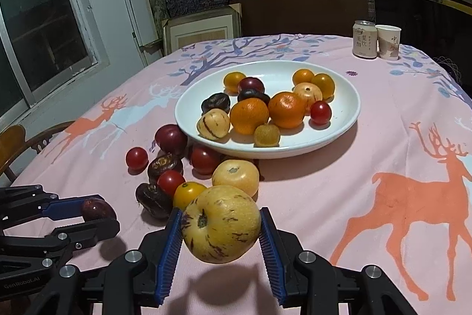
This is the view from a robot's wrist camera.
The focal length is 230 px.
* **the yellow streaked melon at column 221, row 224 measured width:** 0.038 m
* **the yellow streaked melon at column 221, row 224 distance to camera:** 0.095 m
